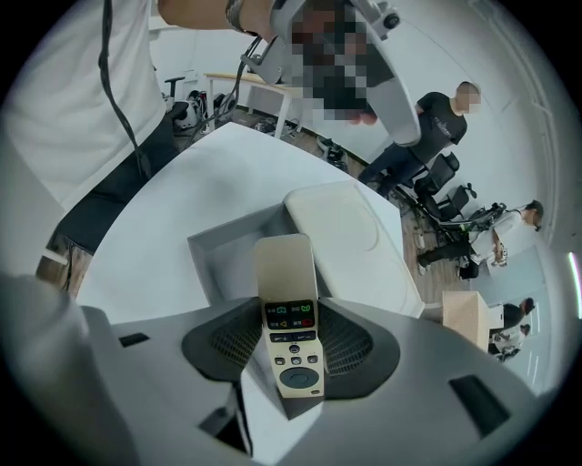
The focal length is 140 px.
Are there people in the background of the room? Yes, several people can be seen on the right side of the photo.
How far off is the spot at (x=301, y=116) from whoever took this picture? 1.799 m.
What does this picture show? A gripper holds a pale handheld device with buttons and a lit display above an open grey box on a white table, with people and chairs in the room beyond.
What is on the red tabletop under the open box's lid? The tabletop is white, not red.
